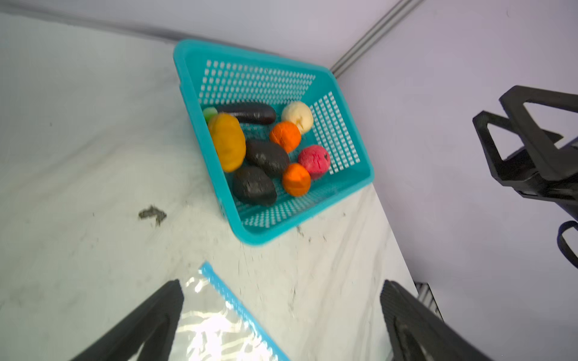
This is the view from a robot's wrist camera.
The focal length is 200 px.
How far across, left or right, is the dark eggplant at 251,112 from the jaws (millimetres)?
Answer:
left 58 mm
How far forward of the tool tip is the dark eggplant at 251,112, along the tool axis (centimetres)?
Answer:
33.7 cm
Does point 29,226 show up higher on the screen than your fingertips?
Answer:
yes
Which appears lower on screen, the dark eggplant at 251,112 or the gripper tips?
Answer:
the gripper tips
